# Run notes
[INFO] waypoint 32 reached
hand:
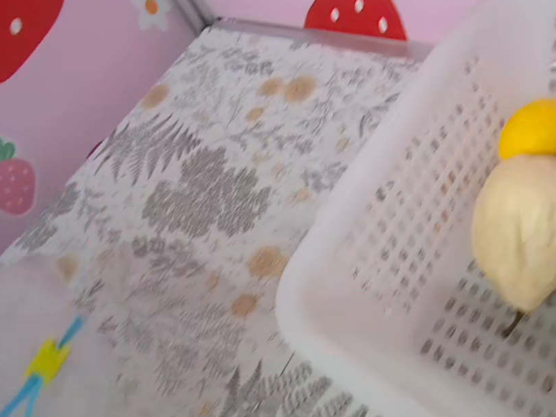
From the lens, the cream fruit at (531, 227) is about 22.8 cm away.
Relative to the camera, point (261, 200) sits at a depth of 44.9 cm.
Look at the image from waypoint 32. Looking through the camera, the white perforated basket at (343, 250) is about 25.2 cm away.
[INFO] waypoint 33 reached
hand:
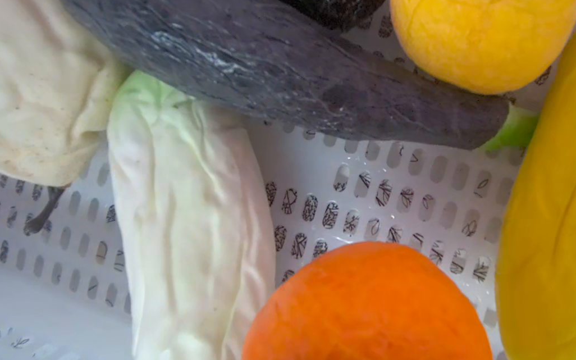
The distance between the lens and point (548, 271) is 9.4 cm.
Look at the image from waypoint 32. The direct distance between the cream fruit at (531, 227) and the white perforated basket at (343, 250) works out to 10.5 cm.
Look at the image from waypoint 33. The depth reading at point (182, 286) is 13.3 cm.
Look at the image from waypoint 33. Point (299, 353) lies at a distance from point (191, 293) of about 6.5 cm.
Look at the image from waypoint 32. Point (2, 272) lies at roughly 57.9 cm from the camera.
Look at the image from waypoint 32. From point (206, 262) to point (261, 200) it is 7.3 cm.
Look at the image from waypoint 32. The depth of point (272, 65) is 57.1 cm.
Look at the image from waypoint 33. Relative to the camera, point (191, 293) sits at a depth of 13.2 cm.
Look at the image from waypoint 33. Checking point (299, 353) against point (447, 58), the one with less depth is point (299, 353).
